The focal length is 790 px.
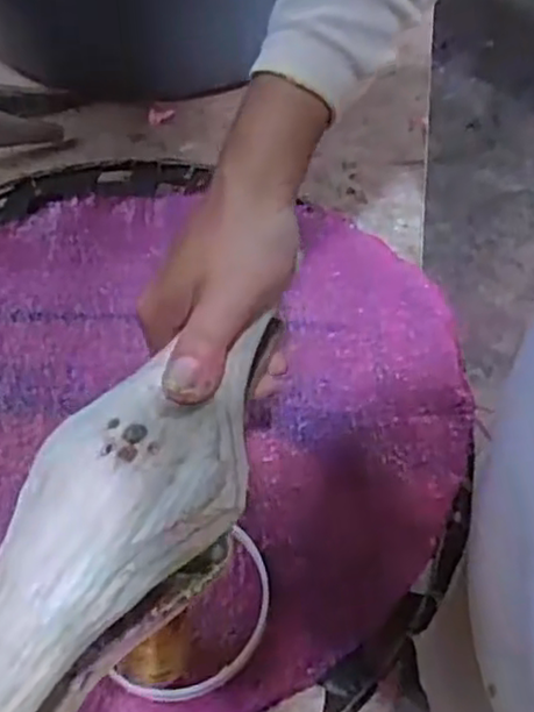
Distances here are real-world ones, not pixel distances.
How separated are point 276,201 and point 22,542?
0.17 m

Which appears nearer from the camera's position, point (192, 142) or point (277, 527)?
point (277, 527)

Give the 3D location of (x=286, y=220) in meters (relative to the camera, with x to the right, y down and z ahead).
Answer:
(0.009, -0.059, 0.332)

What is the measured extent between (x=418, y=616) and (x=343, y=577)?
3.9 cm

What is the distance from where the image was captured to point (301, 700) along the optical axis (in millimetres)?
374

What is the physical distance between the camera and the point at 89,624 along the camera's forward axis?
0.753 feet

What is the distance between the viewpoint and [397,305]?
480mm

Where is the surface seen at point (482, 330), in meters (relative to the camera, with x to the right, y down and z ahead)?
(0.427, -0.054, 1.557)

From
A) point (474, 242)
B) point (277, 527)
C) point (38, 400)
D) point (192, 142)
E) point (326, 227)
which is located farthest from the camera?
point (474, 242)

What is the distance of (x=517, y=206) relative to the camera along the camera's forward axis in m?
1.78

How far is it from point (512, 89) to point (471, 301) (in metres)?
0.70

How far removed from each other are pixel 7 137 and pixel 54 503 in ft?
1.29

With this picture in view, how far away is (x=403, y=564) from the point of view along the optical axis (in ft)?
1.30

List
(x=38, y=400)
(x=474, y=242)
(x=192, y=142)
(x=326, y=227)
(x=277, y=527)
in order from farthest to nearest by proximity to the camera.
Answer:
1. (x=474, y=242)
2. (x=192, y=142)
3. (x=326, y=227)
4. (x=38, y=400)
5. (x=277, y=527)

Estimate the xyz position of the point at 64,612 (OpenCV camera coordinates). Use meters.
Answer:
(-0.056, 0.071, 0.226)

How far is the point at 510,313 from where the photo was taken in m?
1.58

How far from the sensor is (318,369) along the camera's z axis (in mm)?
465

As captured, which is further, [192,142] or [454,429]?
[192,142]

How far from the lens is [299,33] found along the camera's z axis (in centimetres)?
31.8

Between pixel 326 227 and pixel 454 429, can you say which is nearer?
pixel 454 429

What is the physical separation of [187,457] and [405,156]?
38.4 centimetres

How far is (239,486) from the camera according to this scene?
0.884ft

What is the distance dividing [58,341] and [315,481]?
17.8 cm
